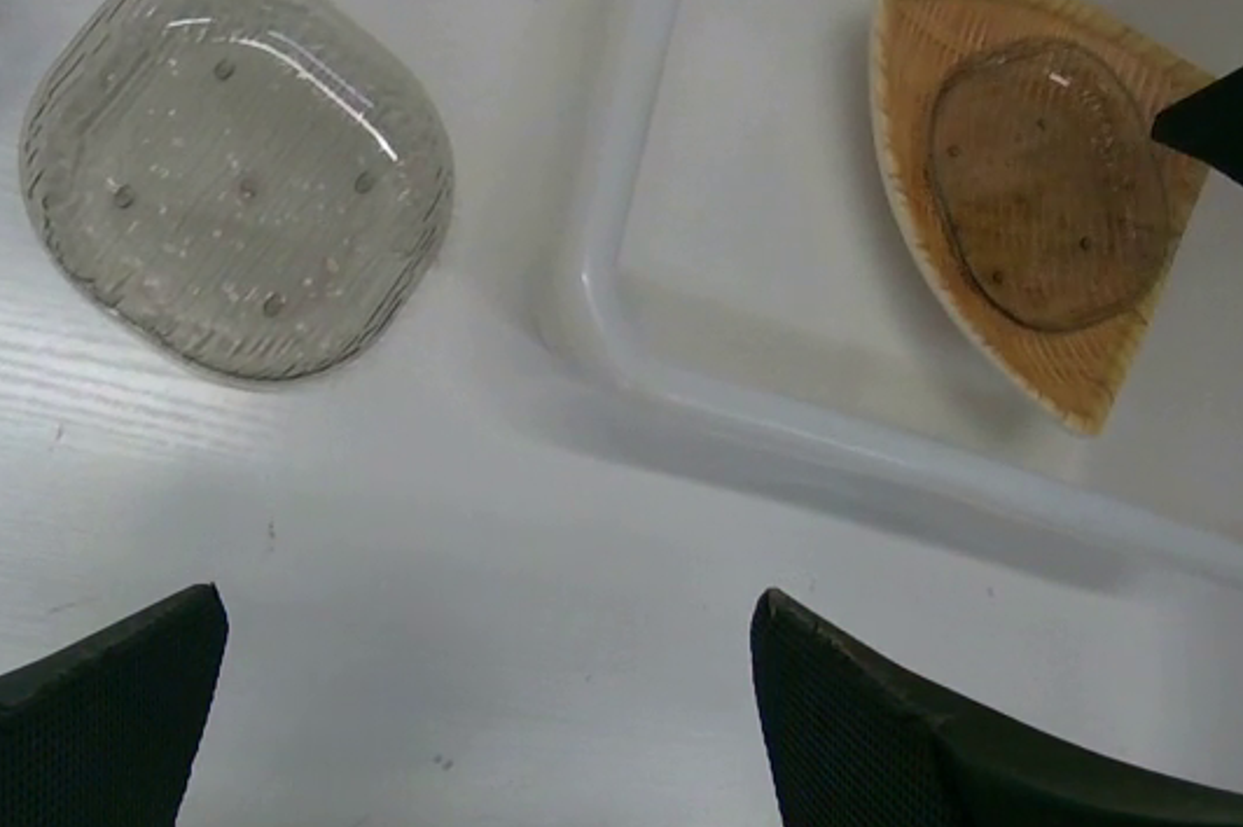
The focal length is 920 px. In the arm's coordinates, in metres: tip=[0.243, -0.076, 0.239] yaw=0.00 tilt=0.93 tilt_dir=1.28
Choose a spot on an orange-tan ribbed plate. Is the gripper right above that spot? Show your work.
Orange-tan ribbed plate: pixel (1040, 209)
Spot straight below the gripper: (298, 536)
Gap right in the picture ~ 0.361 m
Gap up in the picture ~ 0.162 m
Picture right, in the arm's axes = (cos(yaw), sin(yaw)) = (cos(0.00), sin(0.00)) = (1.000, 0.000)
Picture up, in the arm's axes = (-sin(yaw), cos(yaw)) = (0.000, 1.000)
Move = gap right * picture right + gap up * picture up = 0.361 * (1.000, 0.000) + 0.162 * (0.000, 1.000) = (0.361, 0.162) m
New position = tip + move = (0.243, -0.076) + (0.361, 0.162) = (0.604, 0.086) m
Distance to move = sqrt(0.361**2 + 0.162**2) = 0.396 m
Lined up (within 0.02 m)? 0.396 >= 0.02, so no
